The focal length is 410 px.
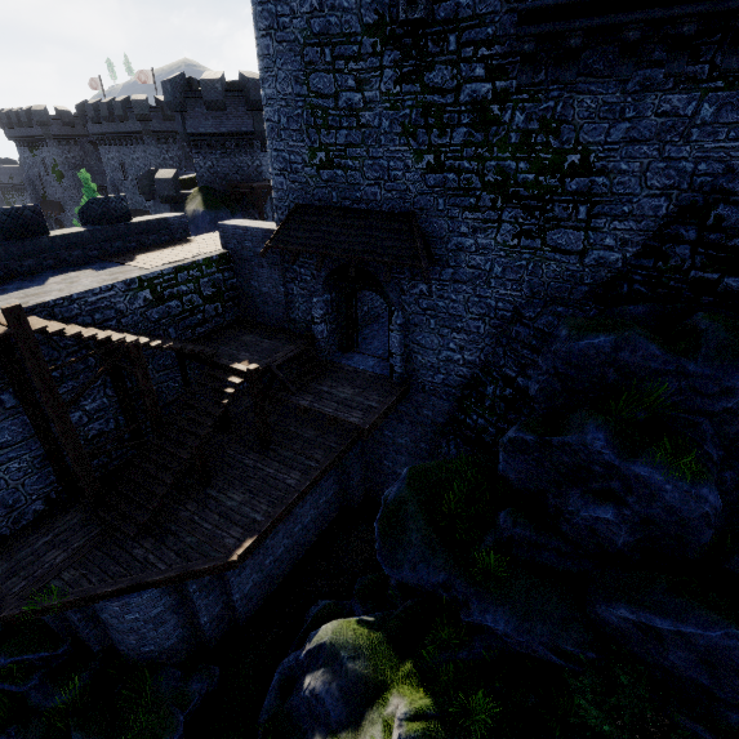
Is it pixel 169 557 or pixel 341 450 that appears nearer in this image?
pixel 169 557

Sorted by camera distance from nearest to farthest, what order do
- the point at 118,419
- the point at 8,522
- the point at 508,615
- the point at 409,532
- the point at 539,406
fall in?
the point at 508,615, the point at 539,406, the point at 409,532, the point at 8,522, the point at 118,419

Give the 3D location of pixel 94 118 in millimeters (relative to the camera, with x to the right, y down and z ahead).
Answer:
(-29390, -26930, 43585)

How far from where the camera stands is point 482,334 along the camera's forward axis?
1226 centimetres

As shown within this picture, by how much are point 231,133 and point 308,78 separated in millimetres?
20611

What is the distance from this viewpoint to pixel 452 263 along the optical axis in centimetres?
1181

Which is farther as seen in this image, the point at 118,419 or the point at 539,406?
the point at 118,419

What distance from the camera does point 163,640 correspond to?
1144 cm

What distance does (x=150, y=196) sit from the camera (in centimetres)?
3260

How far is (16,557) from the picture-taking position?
1100 cm

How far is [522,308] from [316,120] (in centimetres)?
808

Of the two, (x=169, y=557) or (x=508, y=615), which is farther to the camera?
(x=169, y=557)

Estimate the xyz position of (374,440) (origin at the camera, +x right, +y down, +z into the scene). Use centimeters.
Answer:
(21, 281, 1638)

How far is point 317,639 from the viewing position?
1028cm

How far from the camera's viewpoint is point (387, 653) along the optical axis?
964 centimetres

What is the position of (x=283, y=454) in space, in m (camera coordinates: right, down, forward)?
(-3.04, 3.00, 14.54)

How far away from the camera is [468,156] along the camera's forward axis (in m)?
10.4

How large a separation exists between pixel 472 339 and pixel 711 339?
5.76m

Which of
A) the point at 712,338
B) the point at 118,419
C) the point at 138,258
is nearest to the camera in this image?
the point at 712,338

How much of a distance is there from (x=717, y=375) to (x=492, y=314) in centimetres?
542

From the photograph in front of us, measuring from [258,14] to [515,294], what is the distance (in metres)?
10.7

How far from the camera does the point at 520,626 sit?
8.77m

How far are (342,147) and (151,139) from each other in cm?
4131
